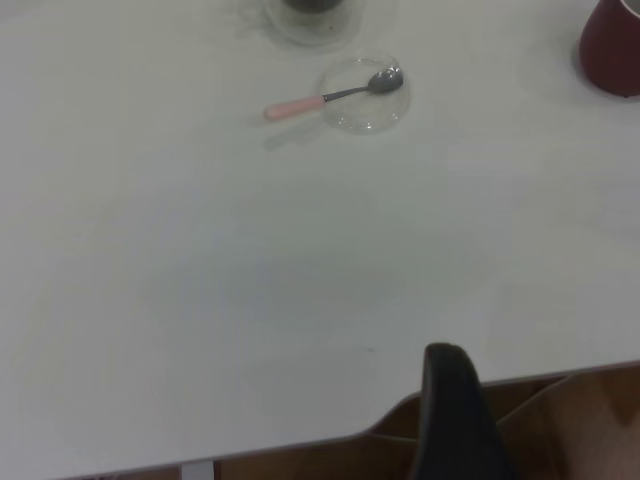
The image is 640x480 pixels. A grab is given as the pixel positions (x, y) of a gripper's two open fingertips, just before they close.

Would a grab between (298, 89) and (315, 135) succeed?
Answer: Yes

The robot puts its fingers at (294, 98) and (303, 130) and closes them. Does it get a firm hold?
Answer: Yes

